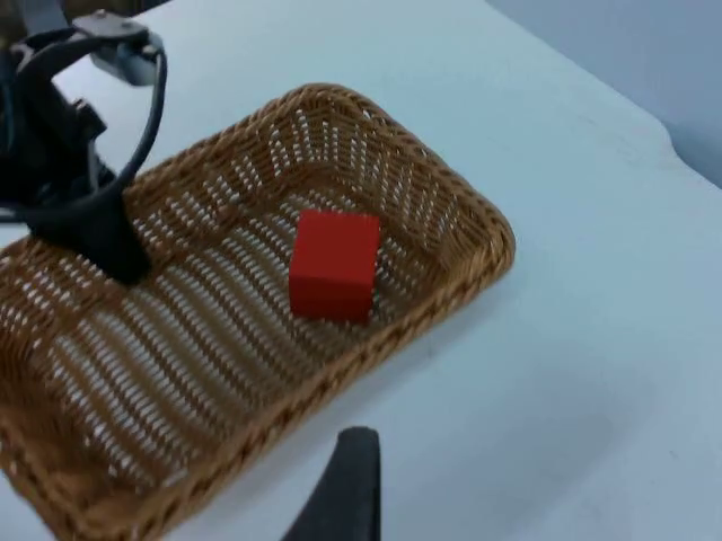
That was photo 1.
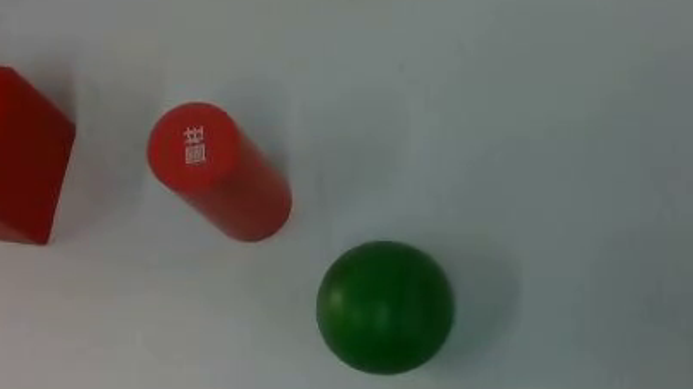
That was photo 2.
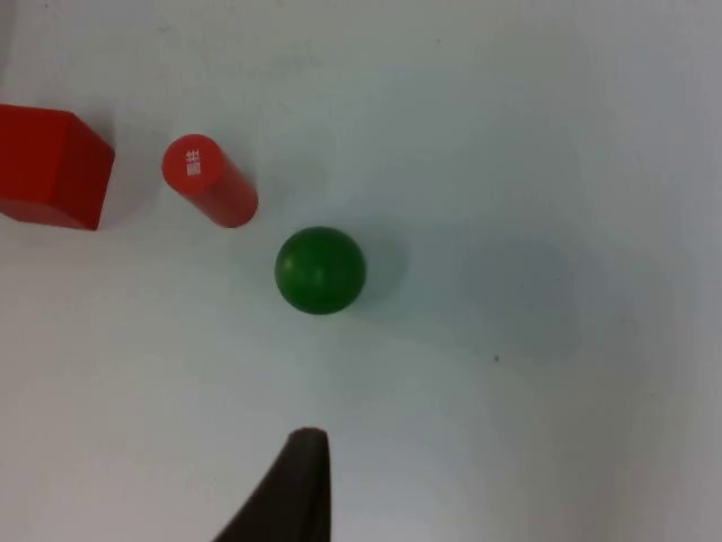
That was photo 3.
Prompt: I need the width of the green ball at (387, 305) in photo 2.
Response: about 44mm

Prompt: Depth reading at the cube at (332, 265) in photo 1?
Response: about 497mm

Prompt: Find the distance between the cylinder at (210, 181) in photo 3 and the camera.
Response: about 312mm

